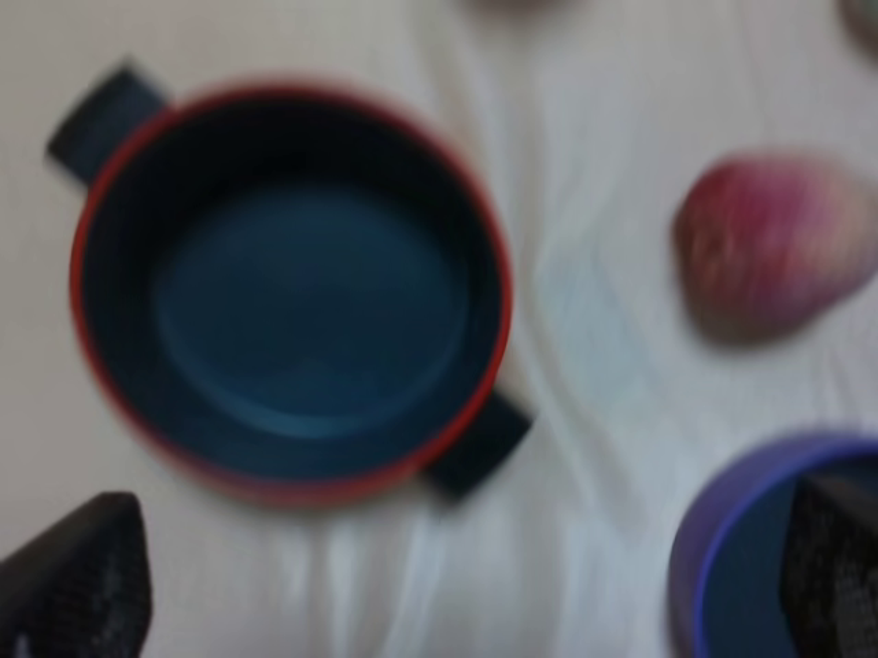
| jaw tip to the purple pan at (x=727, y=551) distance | 275 mm |
